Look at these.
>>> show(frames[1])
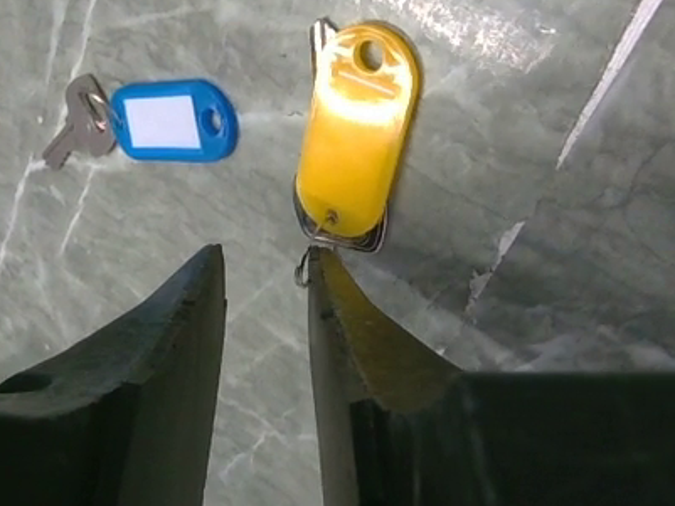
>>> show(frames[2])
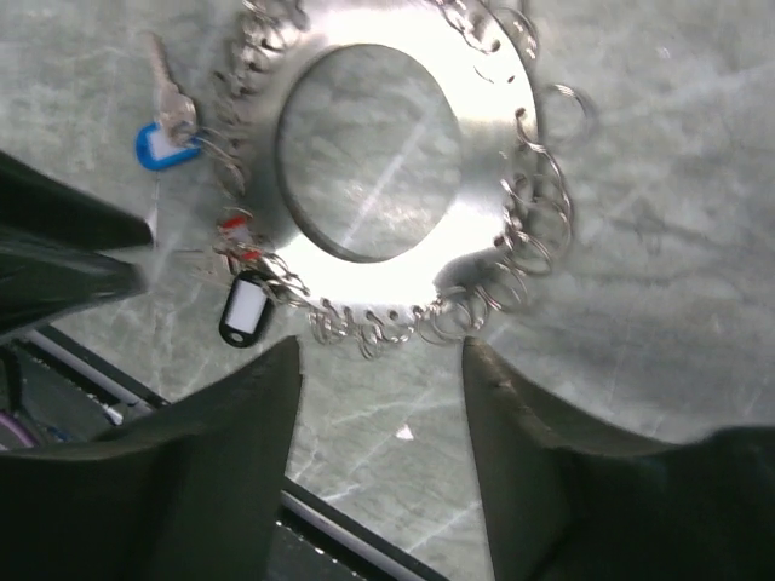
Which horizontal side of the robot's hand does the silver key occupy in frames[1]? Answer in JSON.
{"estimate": "left"}
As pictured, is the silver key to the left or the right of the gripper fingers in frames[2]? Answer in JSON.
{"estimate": "left"}
